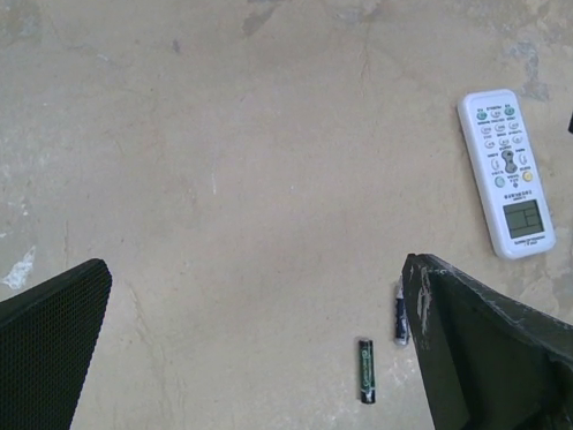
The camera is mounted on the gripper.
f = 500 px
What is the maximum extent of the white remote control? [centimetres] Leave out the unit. 12.9
